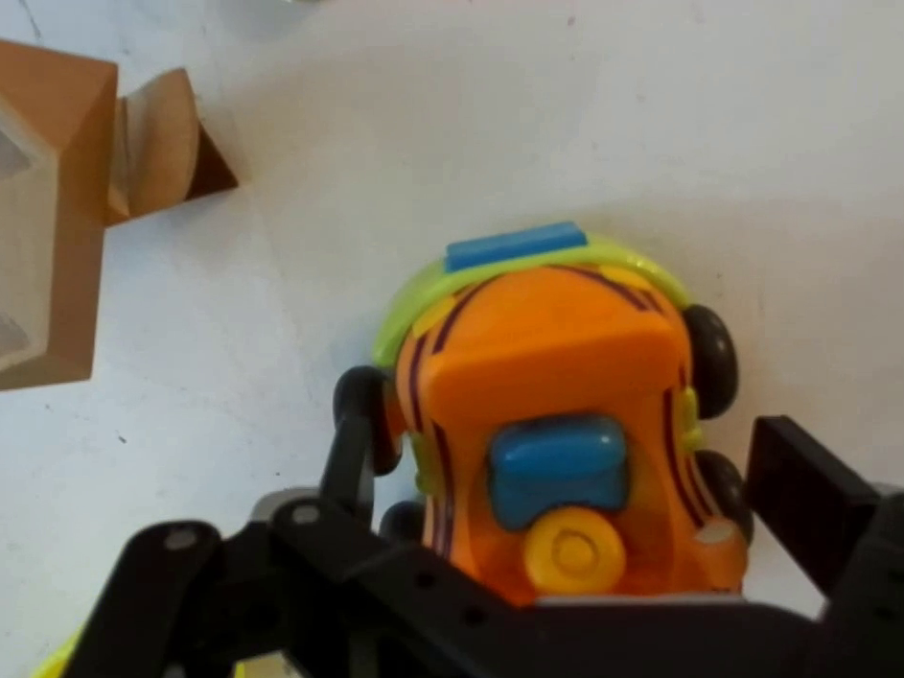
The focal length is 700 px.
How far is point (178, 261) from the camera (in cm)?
18.1
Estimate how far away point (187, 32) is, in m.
0.16
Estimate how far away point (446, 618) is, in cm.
8.5
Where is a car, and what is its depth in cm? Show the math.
Pixel: (551, 336)
Opposite edges: (406, 429), (698, 404)
Apparent span = sqrt((698 - 406)^2 + (429 - 404)^2) = 293 px
Actual span: about 6.1 cm
Depth = focal length * actual span / apparent span = 700 * 6.1 / 293 = 14.6 cm
